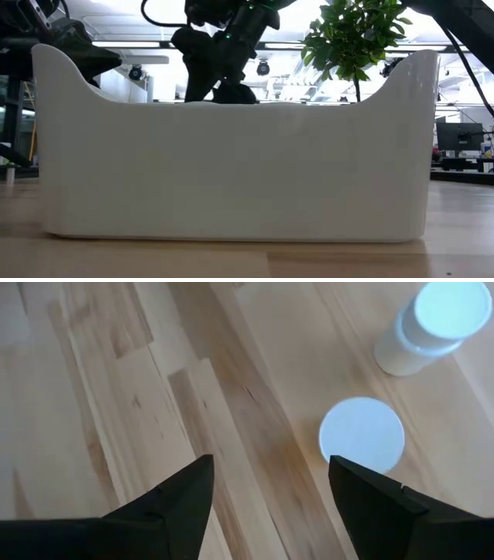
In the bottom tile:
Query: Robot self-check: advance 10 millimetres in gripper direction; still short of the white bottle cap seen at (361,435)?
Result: Yes.
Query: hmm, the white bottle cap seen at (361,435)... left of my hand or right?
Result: Right.
